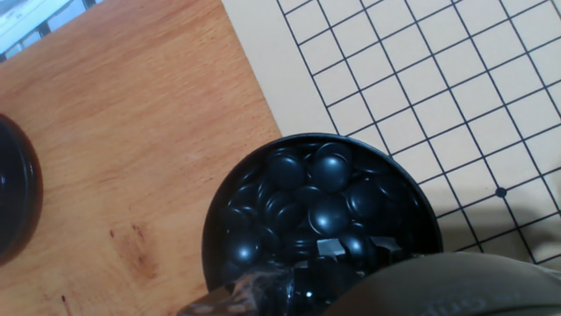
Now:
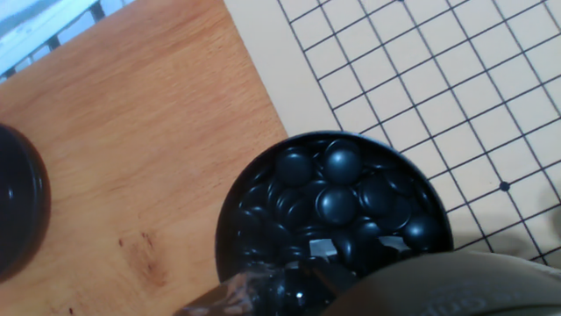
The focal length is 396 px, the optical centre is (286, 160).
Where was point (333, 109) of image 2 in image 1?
[327, 106]
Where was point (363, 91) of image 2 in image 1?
[358, 89]
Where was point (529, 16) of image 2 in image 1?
[536, 14]
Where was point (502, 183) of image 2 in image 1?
[499, 188]
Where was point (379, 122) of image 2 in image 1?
[375, 121]
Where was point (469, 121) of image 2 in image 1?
[467, 124]
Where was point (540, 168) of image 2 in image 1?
[539, 174]
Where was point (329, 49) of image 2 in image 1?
[324, 44]
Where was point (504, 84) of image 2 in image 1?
[505, 86]
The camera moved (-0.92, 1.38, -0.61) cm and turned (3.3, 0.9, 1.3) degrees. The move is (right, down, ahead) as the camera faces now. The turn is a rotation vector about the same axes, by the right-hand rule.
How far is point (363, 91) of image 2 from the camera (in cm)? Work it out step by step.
Same point in image 1: (358, 89)
Lens distortion: small
Corrected for the turn = (358, 89) rotated by (-3.3, -0.9, -1.3) degrees = (350, 111)
Shift in y = 111 - 91 = 20 px
Pixels from centre = 111 - 160 = -49 px
Depth = (focal length * move down - pixels from centre * move ahead) / shift = (396 * 1.38 - (-49) * (-0.61)) / 20 = (546.48 - 29.89) / 20 = 516.59 / 20 = 25.8 cm
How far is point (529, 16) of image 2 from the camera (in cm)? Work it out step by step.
Same point in image 1: (536, 14)
Lens distortion: small
Corrected for the turn = (536, 14) rotated by (-3.3, -0.9, -1.3) degrees = (520, 35)
Shift in y = 35 - 16 = 19 px
Pixels from centre = 35 - 160 = -125 px
Depth = (focal length * move down - pixels from centre * move ahead) / shift = (396 * 1.38 - (-125) * (-0.61)) / 19 = (546.48 - 76.25) / 19 = 470.23 / 19 = 24.7 cm
